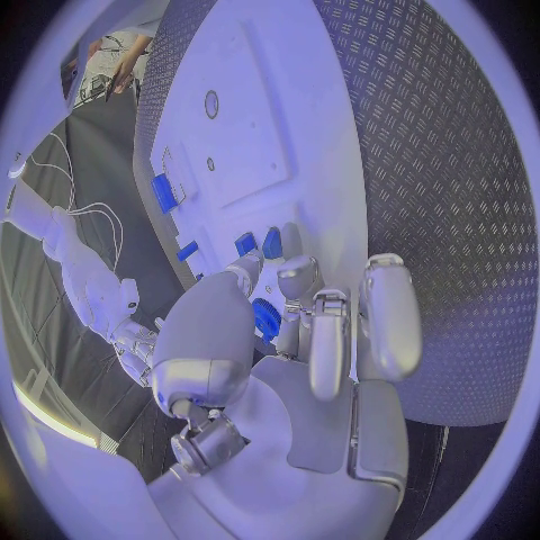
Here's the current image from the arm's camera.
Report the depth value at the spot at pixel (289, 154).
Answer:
roughly 10.3 cm
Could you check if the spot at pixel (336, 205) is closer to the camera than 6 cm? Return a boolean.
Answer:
false
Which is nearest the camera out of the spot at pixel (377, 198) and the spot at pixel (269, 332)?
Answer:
the spot at pixel (377, 198)
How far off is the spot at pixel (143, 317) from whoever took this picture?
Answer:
roughly 84.6 cm
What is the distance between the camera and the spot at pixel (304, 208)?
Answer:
roughly 11.9 cm
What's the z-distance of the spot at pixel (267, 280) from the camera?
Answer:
roughly 19.1 cm
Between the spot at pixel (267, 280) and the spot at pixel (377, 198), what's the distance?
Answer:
roughly 14.0 cm
